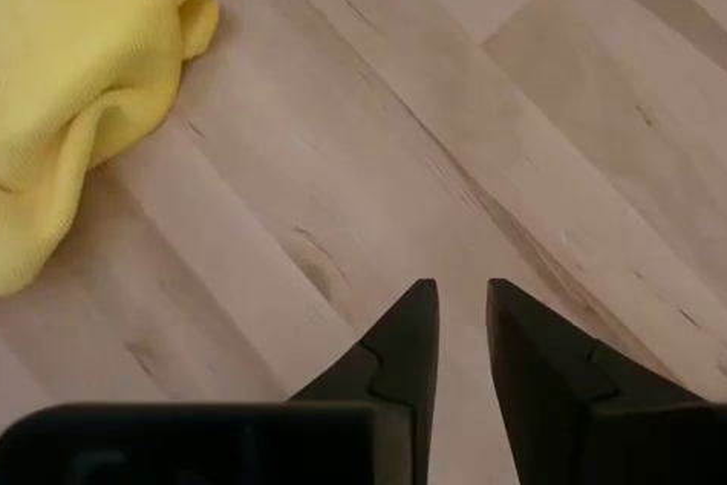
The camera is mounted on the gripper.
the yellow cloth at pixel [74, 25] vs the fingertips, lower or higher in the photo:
higher
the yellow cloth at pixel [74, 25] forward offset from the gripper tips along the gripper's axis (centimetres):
13.8
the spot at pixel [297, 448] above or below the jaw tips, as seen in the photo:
below
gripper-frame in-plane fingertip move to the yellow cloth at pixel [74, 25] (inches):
left: 6.5; up: 2.2
